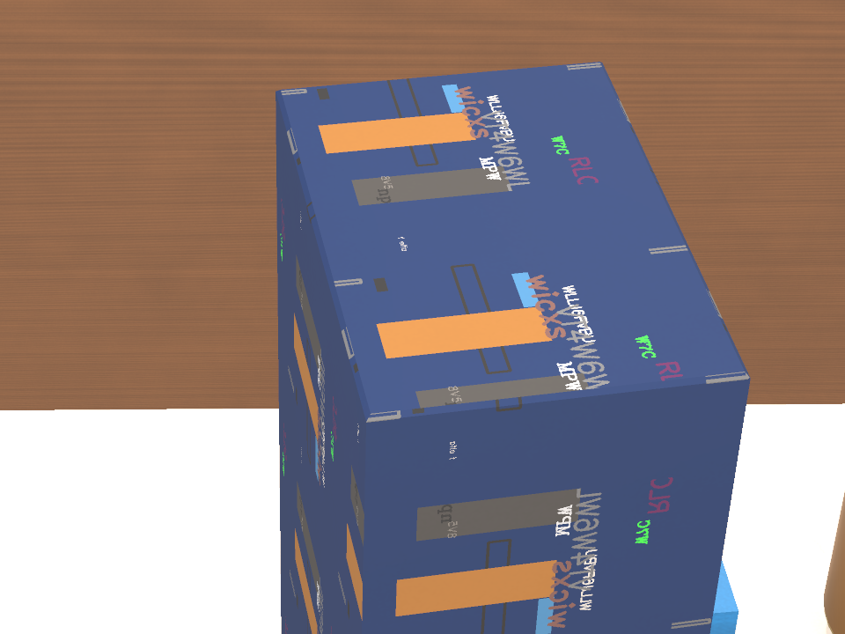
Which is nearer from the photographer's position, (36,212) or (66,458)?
(66,458)

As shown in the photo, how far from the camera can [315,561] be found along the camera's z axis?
0.436 metres

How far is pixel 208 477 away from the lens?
23.61 inches

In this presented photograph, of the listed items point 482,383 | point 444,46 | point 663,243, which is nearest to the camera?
point 482,383

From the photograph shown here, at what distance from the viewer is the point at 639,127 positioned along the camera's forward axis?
96.8 cm

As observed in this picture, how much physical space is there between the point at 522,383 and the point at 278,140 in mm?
87

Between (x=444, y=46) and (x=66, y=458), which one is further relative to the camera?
(x=444, y=46)

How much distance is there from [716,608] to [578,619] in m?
0.144

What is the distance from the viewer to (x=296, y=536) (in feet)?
1.520

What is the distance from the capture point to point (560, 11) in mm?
931

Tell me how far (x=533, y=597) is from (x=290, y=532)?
0.320ft

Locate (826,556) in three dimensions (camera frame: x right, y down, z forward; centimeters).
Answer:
(10.1, 5.9, 58.5)

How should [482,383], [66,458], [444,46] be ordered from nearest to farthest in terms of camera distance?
[482,383]
[66,458]
[444,46]

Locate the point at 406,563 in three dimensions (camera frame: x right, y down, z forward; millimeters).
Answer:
(-3, 39, 376)

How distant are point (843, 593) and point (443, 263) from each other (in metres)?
0.204

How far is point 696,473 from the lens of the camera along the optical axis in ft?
1.233

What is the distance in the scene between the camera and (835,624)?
0.556 m

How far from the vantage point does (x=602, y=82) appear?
1.396 feet

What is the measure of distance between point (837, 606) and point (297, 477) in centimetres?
16.4

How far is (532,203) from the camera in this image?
1.301 ft

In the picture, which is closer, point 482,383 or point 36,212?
point 482,383

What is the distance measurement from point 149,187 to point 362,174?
1.918 feet

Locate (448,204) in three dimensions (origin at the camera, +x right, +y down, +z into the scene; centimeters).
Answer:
(0.4, -1.9, 39.6)
